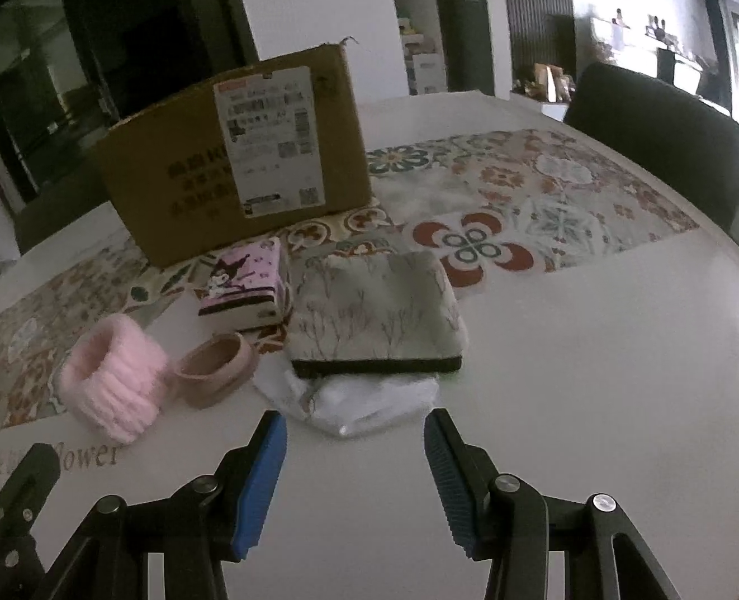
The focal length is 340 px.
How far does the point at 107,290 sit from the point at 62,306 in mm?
100

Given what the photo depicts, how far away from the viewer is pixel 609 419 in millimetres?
141

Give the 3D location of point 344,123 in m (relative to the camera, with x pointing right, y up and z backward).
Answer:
(-0.019, 0.143, -0.251)

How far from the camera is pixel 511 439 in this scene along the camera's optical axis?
0.479 feet

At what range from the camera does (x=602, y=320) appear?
185 mm

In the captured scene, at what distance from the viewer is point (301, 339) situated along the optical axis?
0.191m

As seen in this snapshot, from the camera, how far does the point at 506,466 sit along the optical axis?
0.449 feet

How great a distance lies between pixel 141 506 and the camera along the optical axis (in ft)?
0.198

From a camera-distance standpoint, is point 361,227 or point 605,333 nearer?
point 605,333

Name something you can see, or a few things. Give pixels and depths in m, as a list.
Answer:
- floral pouch [377, 317]: 0.196 m
- white cloth [366, 400]: 0.167 m

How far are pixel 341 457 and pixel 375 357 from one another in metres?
0.055

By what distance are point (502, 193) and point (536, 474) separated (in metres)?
0.256

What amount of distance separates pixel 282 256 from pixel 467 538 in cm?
22.1

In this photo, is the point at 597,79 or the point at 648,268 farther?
the point at 597,79

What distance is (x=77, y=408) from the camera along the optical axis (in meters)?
0.138

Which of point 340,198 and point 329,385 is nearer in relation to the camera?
point 329,385

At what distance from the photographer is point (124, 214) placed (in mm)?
251

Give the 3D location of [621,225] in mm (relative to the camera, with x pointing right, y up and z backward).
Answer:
(233, 73, -251)
